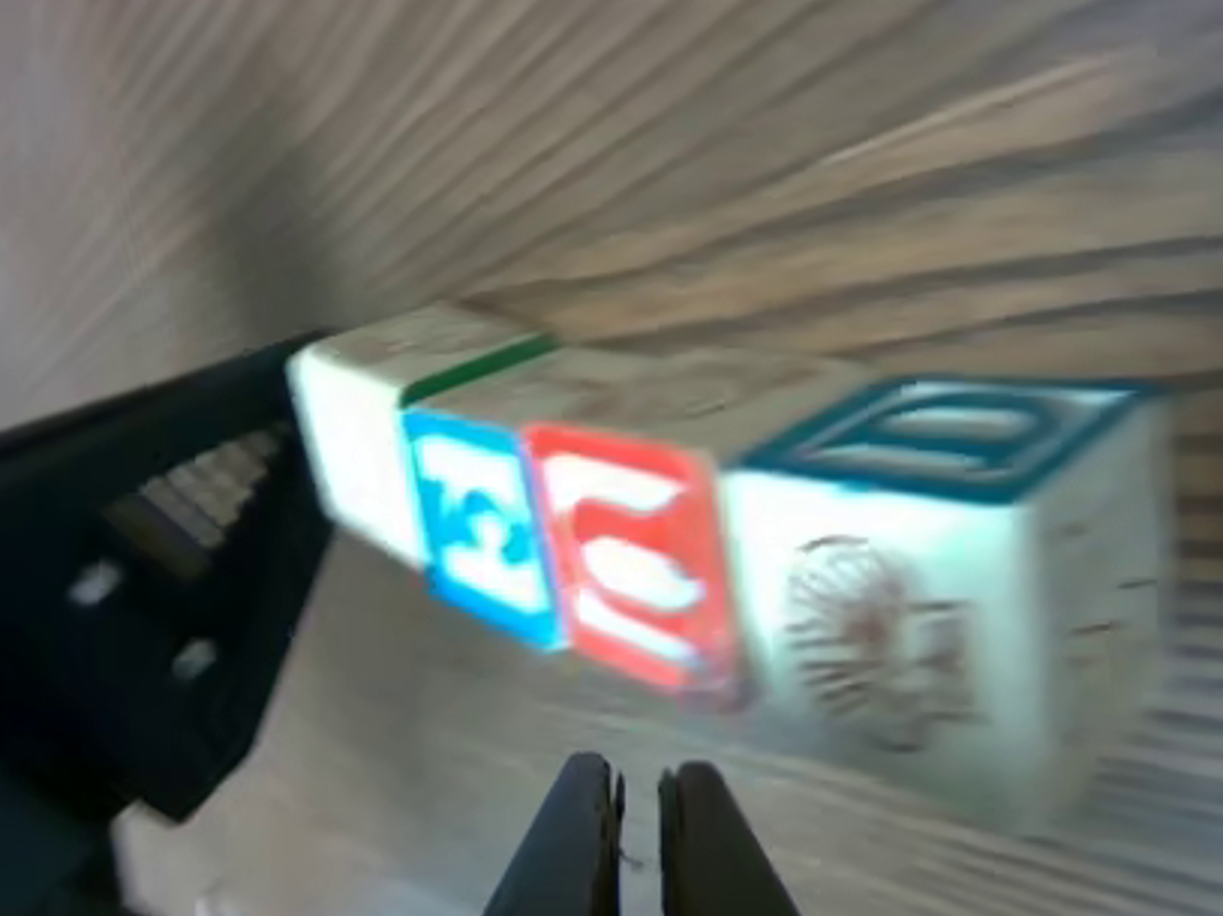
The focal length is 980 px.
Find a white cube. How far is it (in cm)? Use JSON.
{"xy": [954, 512], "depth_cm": 7.5}
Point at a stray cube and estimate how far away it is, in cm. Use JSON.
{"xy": [365, 370], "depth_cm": 14.1}
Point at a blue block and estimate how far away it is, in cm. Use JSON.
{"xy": [467, 454], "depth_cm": 12.3}
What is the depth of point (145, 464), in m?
0.16
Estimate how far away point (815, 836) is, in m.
0.15
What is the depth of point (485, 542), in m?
0.13
